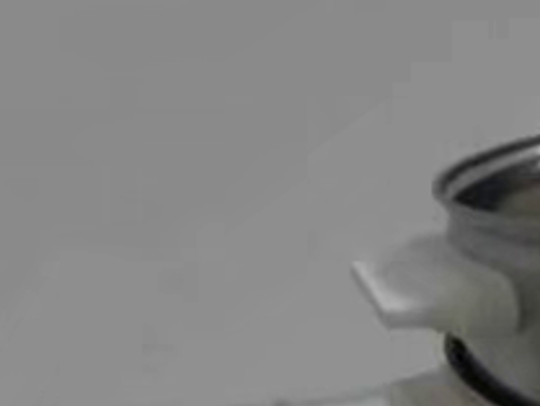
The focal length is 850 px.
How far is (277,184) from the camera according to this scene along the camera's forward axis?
689 mm

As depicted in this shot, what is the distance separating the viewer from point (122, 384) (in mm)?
701

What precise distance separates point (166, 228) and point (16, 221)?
4.77 inches

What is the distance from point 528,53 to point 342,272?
0.21 meters

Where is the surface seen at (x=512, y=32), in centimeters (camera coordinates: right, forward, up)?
(17.2, 69.2, 12.5)

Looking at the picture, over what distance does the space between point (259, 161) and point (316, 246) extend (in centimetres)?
8.3

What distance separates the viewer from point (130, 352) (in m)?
0.70

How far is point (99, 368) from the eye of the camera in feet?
2.28

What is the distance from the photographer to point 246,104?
2.212 feet

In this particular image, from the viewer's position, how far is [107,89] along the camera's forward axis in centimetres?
65.5

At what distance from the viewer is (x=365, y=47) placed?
2.230 ft

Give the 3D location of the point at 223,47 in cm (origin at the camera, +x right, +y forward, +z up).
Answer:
(-3.8, 66.4, 11.8)

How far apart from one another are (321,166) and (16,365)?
11.68 inches

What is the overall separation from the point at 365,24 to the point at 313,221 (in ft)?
0.50

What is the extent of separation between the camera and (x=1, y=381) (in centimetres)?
68.4

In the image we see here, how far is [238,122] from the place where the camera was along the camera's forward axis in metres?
0.68

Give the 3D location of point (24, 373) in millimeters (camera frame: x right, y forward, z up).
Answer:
(-205, 686, -144)

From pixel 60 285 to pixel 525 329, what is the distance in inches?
17.54
